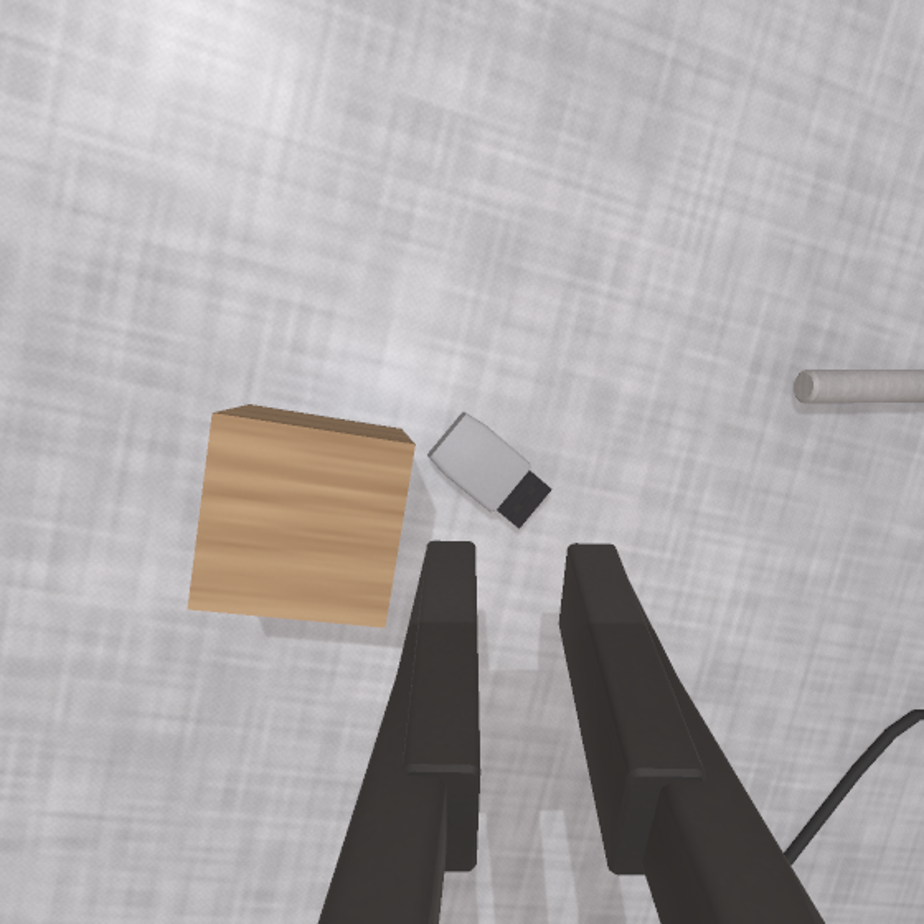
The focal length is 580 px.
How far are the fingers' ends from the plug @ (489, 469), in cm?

Around 6cm to the plug @ (489, 469).

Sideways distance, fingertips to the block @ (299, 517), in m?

0.04m left or so.

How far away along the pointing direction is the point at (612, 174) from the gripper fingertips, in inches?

Estimated 4in.

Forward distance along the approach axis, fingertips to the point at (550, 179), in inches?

Still 3in.

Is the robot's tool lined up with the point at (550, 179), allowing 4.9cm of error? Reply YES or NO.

NO

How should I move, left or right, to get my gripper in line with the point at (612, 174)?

Right.

